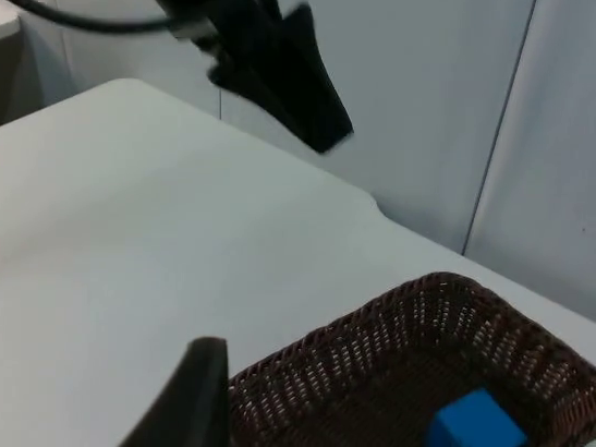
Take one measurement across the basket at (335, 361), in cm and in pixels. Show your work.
True size ≈ 26.3 cm
Edge pixels: (264, 359), (584, 359)
Size in the image = 584 − 264 = 320 px
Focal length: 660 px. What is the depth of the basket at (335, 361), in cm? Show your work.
Distance = focal length × true size ÷ size in the image = 660 × 26.3 ÷ 320 = 54.2 cm
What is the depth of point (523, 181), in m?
0.687
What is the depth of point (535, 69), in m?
0.623
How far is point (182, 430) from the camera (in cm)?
8.4
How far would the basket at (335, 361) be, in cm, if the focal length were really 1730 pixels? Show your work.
Distance = focal length × true size ÷ size in the image = 1730 × 26.3 ÷ 320 = 142.2 cm
